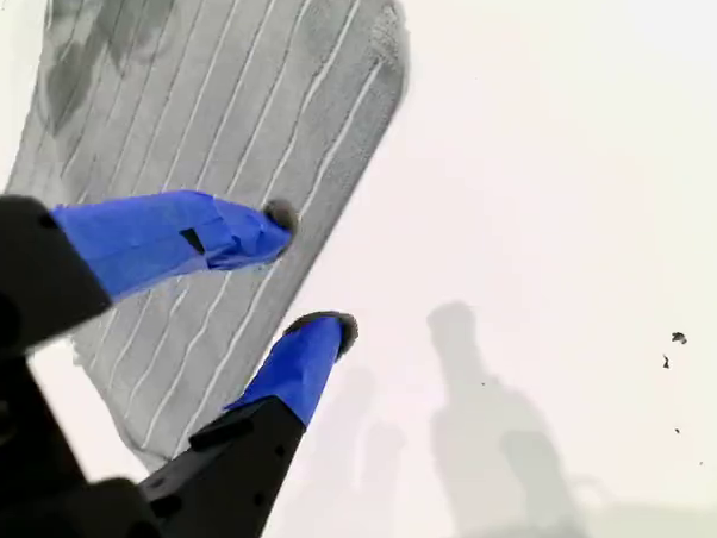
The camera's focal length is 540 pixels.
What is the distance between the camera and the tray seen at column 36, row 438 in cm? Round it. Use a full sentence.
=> I can't find the tray in this picture.
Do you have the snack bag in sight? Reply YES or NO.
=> NO
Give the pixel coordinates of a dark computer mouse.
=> I don't see a dark computer mouse.
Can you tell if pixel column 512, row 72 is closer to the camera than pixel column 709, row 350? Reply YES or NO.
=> NO
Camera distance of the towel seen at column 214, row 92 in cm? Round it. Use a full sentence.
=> The distance between the camera and the towel seen at column 214, row 92 comes out to 23 cm.
